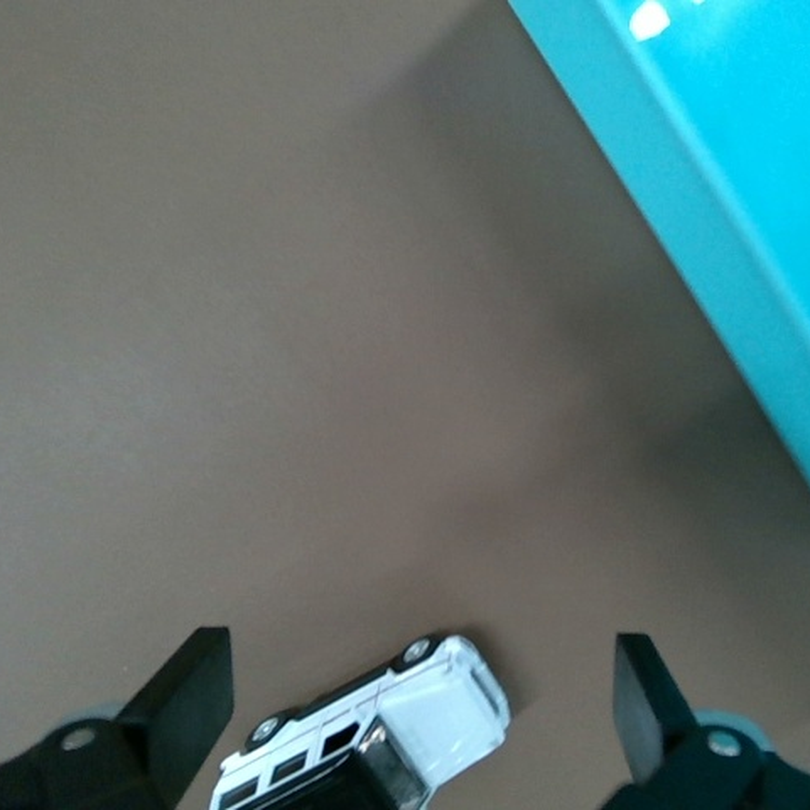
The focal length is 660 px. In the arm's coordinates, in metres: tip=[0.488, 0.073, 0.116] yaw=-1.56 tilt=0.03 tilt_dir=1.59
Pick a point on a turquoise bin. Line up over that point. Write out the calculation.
Turquoise bin: pixel (807, 147)
Going straight down, the gripper lands at: (452, 513)
Error right in the picture ≈ 0.146 m
Error up in the picture ≈ 0.150 m
Picture right, in the arm's axes = (cos(yaw), sin(yaw)) = (cos(-1.56), sin(-1.56)) = (0.011, -1.000)
Picture up, in the arm's axes = (-sin(yaw), cos(yaw)) = (1.000, 0.011)
Move = error right × picture right + error up × picture up = 0.146 × (0.011, -1.000) + 0.150 × (1.000, 0.011) = (0.152, -0.144) m
New position = tip + move = (0.488, 0.073) + (0.152, -0.144) = (0.640, -0.071) m
Distance to move = √(0.152² + (-0.144)²) = 0.209 m
Lined up before the move (within 0.02 m)? 0.209 ≥ 0.02, so no
